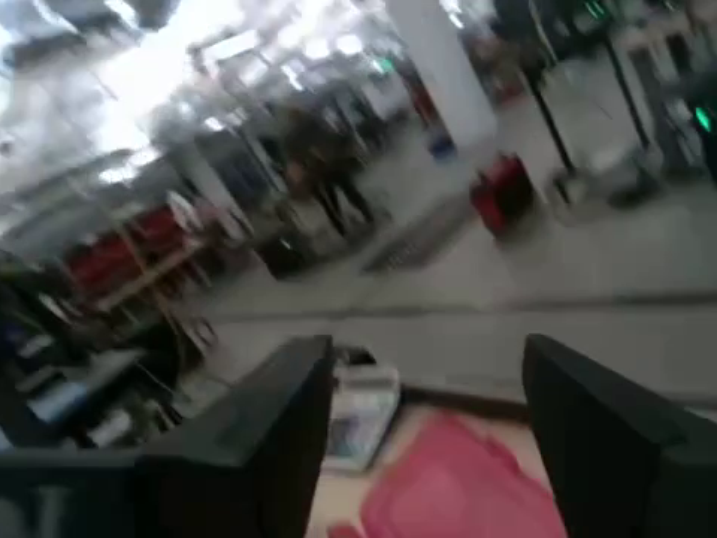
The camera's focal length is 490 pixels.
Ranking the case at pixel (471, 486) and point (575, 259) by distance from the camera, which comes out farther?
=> point (575, 259)
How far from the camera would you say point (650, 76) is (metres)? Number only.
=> 2.28
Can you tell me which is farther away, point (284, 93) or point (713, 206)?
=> point (284, 93)
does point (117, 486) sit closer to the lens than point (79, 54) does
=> yes
